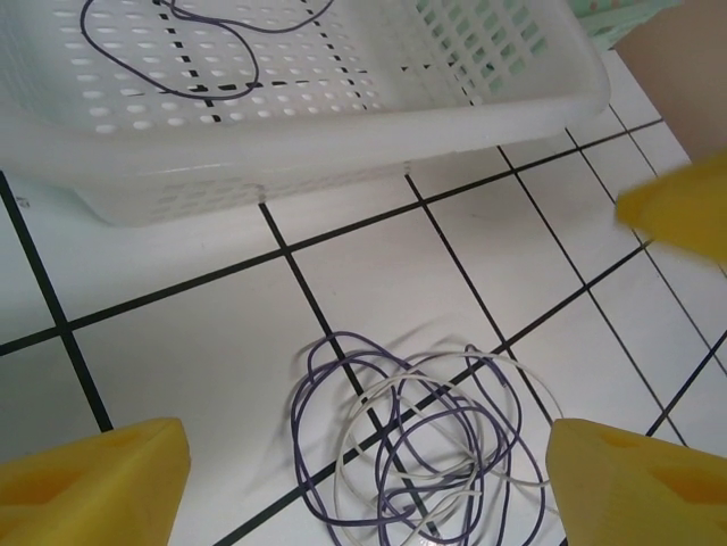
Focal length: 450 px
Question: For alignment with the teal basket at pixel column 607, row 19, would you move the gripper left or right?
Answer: Looks like right.

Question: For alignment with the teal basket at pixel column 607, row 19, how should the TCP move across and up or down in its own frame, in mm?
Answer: It's 180 millimeters right and 95 millimeters up.

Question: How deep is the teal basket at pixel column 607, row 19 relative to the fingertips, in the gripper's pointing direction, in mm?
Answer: About 313 millimeters, forward only.

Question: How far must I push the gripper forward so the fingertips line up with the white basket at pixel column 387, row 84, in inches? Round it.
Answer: Something like 10 inches.

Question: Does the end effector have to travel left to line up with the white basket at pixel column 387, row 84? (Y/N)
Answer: N

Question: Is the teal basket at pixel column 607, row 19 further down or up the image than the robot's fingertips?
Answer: In the image, the teal basket at pixel column 607, row 19 appears further up.

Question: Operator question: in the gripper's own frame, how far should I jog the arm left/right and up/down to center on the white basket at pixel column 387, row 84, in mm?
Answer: It's 15 millimeters right and 53 millimeters up.

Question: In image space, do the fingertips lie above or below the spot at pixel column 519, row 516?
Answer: In the picture, the fingertips are above the spot at pixel column 519, row 516.

